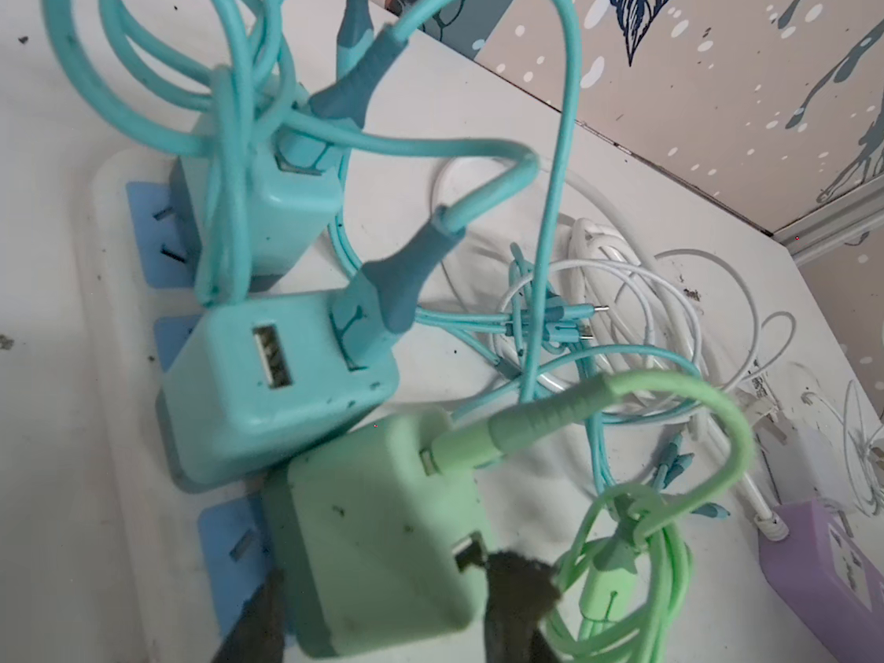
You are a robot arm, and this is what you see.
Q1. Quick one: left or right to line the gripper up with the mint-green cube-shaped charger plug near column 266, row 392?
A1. left

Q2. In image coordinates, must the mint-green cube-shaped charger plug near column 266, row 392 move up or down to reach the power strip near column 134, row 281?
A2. up

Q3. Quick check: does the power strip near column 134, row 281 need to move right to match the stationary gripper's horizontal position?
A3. yes

